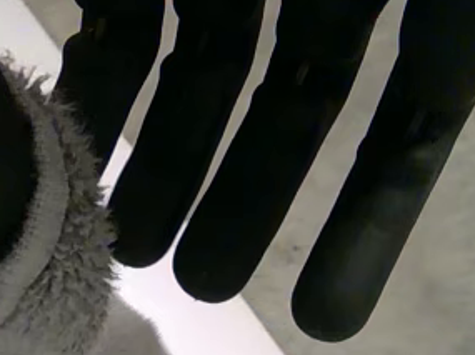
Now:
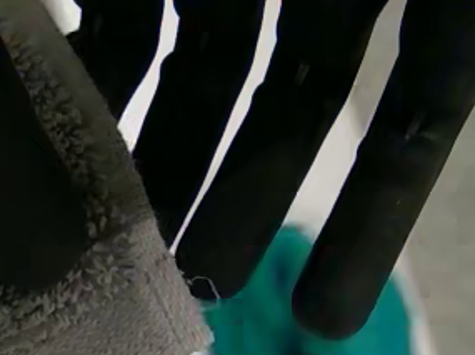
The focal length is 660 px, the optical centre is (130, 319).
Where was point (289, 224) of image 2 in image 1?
out of view
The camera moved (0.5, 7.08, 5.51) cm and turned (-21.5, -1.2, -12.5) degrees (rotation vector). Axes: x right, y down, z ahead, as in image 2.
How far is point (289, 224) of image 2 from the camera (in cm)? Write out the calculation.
In image 1: out of view, so can't triangulate
Estimated depth: about 43.0 cm
